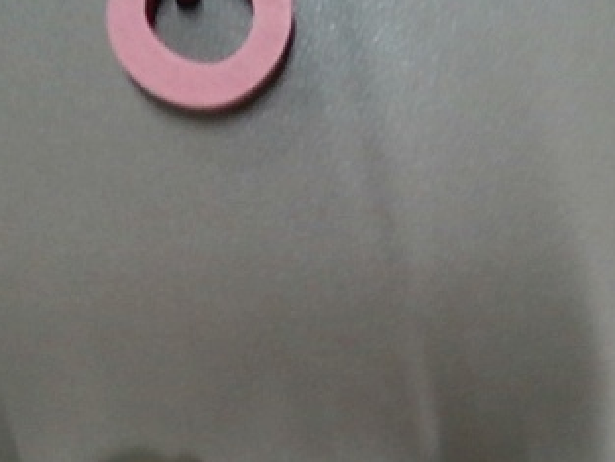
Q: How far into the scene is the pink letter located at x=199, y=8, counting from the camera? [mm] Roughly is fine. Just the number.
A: 143
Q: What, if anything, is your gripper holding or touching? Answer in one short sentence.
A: Nothing can be seen being held or touched by the gripper.
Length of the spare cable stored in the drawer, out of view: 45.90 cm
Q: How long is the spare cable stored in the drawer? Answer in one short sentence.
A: The spare cable in the drawer is 45.90 cm long.
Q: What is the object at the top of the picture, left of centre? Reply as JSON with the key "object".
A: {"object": "pink ring shaped like the letter O"}
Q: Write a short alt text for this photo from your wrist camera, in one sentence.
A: A pink ring-shaped piece lies at the top edge of a plain grey surface with a faint crease.
